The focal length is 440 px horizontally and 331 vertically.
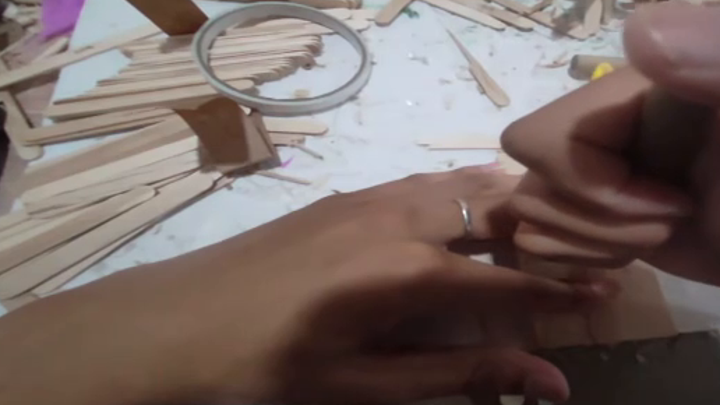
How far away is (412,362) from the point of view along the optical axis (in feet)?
0.444

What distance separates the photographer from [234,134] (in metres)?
0.215

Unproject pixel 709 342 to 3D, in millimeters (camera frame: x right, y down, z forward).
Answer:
(143, 79, 159)

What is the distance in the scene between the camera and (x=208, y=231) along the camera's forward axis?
21.7 cm

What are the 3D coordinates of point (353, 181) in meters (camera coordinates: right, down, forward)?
(-0.002, -0.014, 0.218)

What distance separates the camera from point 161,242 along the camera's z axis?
22.0 cm

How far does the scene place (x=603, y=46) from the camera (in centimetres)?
23.3

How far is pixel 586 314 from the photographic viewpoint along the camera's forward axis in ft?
0.517

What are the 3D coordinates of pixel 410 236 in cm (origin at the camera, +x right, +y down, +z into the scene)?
(1.7, 1.4, 14.1)

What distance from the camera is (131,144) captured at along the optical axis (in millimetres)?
231

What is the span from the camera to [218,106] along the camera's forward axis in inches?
8.39

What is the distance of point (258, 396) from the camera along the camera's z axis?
14.0cm
